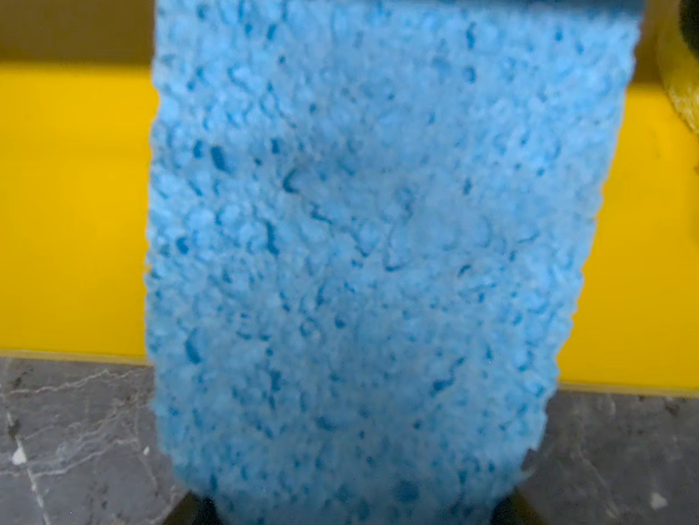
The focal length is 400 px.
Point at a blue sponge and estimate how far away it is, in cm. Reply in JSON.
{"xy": [397, 50], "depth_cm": 6.3}
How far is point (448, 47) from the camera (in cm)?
6.3
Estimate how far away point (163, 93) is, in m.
0.06
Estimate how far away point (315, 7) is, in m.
0.06
